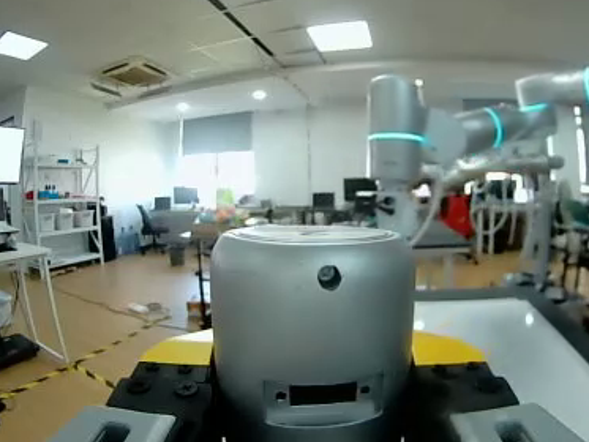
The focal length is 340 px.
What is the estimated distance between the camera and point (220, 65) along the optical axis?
12.483 feet

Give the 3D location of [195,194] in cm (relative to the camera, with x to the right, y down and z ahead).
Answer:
(-165.8, -41.1, 539.6)

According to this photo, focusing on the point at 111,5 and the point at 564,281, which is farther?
the point at 111,5

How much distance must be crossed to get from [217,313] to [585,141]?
5.553 m

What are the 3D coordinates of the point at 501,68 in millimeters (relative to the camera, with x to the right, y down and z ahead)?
(2587, -1873, 3292)

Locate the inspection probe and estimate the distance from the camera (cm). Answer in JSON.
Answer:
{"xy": [315, 322], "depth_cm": 6.9}

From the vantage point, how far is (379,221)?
0.557 meters

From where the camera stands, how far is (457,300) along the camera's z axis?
2.392ft

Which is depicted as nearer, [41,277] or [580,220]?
[580,220]

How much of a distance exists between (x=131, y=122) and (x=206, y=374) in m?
5.991

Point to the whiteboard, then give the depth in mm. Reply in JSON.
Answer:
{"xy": [548, 352], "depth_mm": 400}

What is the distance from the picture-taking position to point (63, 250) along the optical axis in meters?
3.964

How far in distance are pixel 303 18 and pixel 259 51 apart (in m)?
0.885

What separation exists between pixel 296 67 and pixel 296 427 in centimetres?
432.2

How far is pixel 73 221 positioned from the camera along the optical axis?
405.1 centimetres

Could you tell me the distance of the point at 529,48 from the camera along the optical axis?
272.9 cm

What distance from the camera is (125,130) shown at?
16.429ft

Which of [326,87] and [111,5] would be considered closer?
[111,5]

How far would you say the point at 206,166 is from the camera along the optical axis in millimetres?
5334
